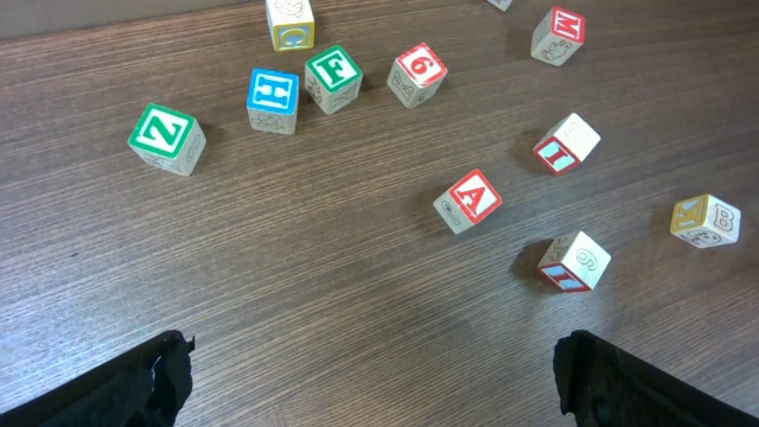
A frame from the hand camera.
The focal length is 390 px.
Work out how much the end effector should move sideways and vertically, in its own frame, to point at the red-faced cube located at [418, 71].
To line the gripper up with the red-faced cube located at [418, 71] in its own frame, it should move 2.6 centimeters to the right and 4.3 centimeters up.
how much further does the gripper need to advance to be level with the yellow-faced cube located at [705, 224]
The yellow-faced cube located at [705, 224]: 18.6 centimeters.
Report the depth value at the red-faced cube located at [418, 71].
The camera is 27.2 centimeters from the red-faced cube located at [418, 71].
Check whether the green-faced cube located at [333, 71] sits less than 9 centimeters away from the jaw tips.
No.
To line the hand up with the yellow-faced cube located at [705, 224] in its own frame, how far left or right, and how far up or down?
The sideways and vertical offset from the gripper's axis to the yellow-faced cube located at [705, 224] is 24.6 centimeters to the right and 6.2 centimeters down.
